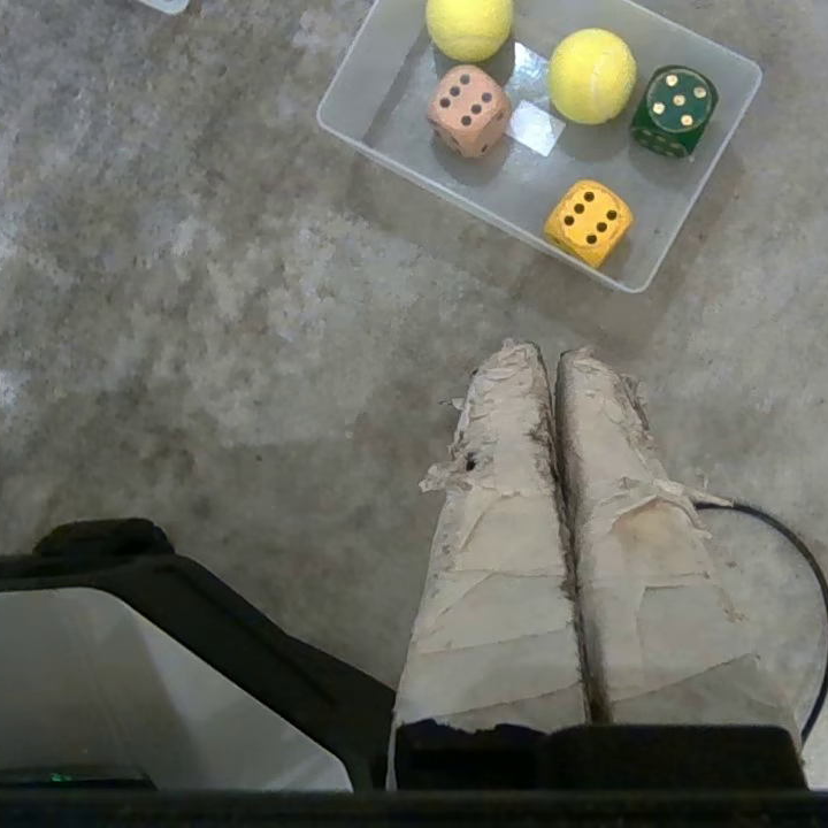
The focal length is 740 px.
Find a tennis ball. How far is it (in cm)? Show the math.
Location: (592, 64)
Edges: (549, 77), (635, 77)
Size in the image = 635 - 549 = 86 px
Physical size ≈ 6.3 cm
Distance from the camera = focal length × physical size / size in the image = 740 × 6.3 / 86 = 54.2 cm
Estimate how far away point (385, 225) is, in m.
0.601
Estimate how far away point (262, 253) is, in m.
0.609
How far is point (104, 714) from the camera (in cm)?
36.7
